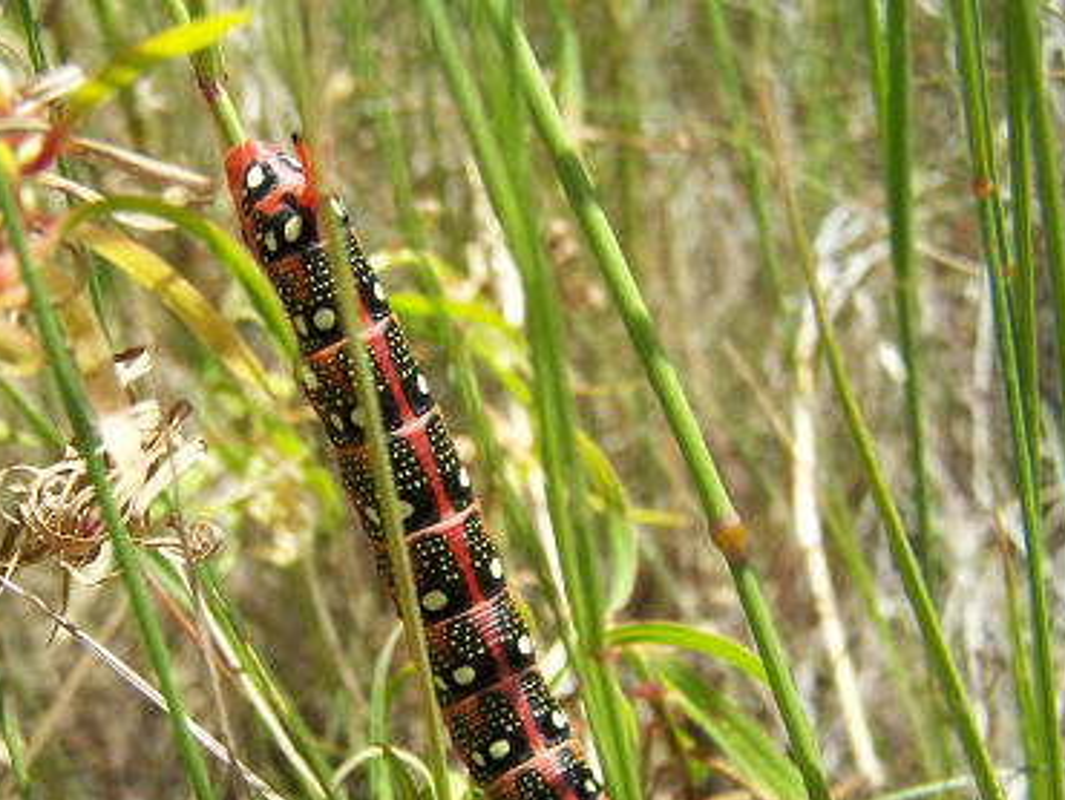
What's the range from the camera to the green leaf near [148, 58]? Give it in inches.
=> 6.4
